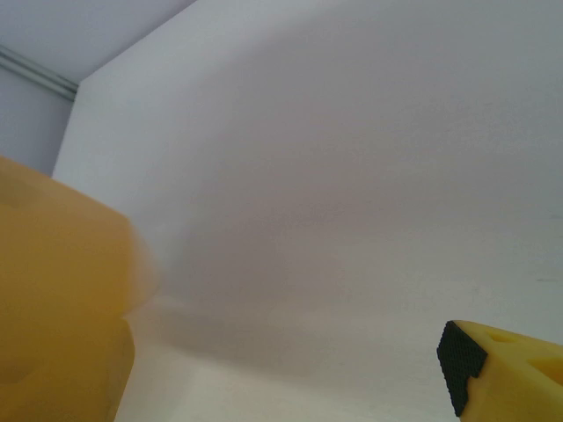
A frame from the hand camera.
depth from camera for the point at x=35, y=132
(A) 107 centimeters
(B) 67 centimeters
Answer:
(B)
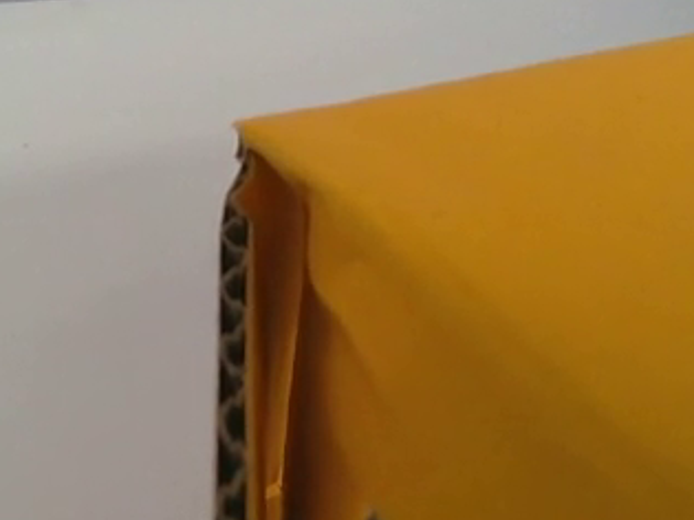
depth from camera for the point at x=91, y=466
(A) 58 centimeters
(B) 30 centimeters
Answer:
(B)
